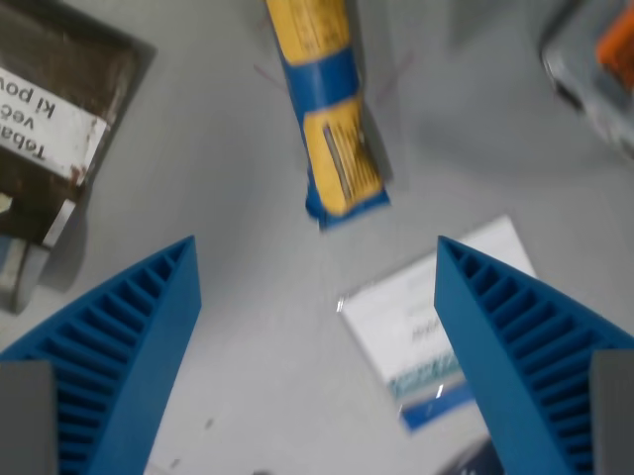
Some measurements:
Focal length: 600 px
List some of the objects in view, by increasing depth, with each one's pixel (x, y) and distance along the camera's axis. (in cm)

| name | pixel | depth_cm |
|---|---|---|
| yellow and blue wrapper | [314, 43] | 25.3 |
| gray and orange object | [586, 47] | 26.8 |
| white card | [41, 127] | 29.3 |
| white card | [395, 320] | 34.0 |

